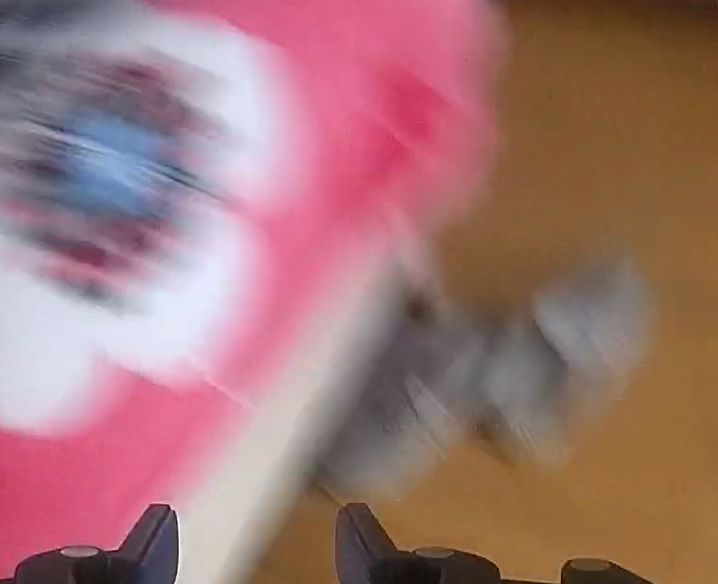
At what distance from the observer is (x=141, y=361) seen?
38.0cm

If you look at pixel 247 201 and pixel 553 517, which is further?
pixel 553 517

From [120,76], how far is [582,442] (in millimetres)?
574

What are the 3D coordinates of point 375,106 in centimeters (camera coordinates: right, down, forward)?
(1.4, -13.4, 50.3)

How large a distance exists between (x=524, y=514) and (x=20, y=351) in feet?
1.747

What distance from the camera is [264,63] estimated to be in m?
0.420

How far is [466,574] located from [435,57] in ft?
1.656

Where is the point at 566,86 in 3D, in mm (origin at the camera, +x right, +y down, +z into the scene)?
(328, -321, 1046)

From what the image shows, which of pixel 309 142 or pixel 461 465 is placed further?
pixel 461 465

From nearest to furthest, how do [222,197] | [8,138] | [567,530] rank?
[8,138] < [222,197] < [567,530]

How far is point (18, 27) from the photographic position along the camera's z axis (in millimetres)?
379

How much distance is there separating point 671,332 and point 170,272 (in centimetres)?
59.4

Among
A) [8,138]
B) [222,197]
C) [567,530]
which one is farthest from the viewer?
[567,530]

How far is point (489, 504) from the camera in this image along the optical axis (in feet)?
2.304

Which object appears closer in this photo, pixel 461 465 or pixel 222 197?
pixel 222 197

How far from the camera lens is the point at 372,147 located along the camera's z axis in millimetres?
512

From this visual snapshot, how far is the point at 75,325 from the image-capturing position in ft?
1.128

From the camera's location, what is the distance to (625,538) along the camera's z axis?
635 millimetres

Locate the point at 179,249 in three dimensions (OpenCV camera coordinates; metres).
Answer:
(-0.100, -0.025, 0.391)

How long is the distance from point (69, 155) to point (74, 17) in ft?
0.336

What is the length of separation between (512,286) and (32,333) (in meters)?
0.635

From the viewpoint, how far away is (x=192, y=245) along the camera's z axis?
398mm

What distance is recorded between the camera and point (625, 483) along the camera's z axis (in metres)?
0.669
